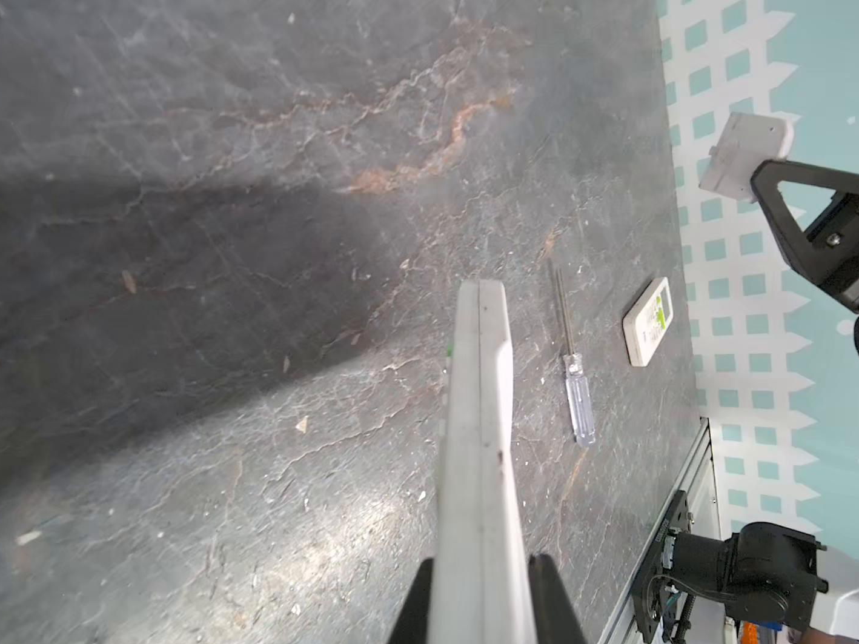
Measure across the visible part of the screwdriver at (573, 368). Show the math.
Actual size ≈ 14.5 cm
Endpoints: (557, 270), (587, 446)
Size in pixels = √((587 - 557)² + (446 - 270)²) = 179 px
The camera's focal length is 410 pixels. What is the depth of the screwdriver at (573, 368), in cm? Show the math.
Depth = focal length · actual size / size in pixels = 410 · 14.5 / 179 = 33.2 cm
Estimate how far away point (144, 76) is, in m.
0.13
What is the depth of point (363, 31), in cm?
19.6
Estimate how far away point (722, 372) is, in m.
0.70
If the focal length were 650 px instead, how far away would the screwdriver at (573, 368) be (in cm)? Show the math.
Depth = focal length · actual size / size in pixels = 650 · 14.5 / 179 = 52.7 cm
